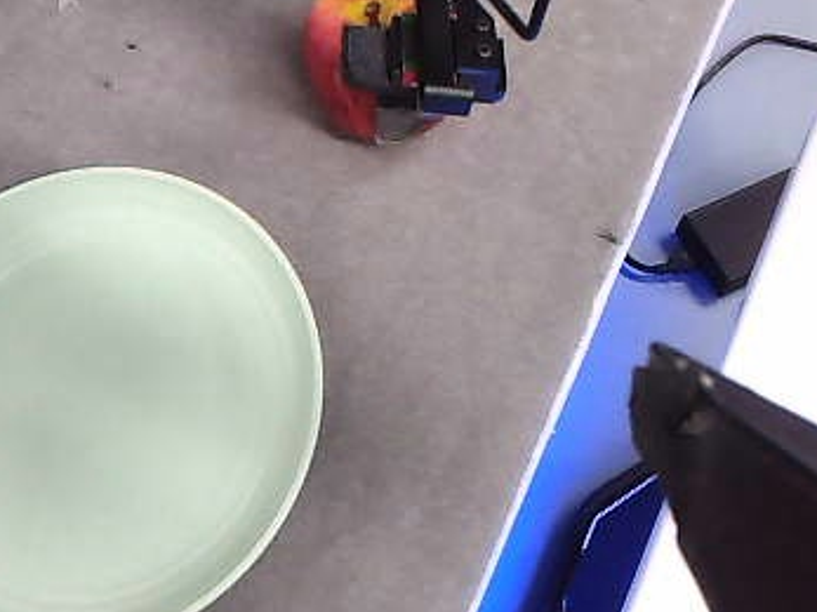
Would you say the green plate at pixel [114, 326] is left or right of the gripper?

left

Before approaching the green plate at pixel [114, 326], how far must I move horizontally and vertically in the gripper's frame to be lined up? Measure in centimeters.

left: 7.8 centimetres, down: 16.0 centimetres

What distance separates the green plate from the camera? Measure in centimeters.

approx. 47.4 centimetres

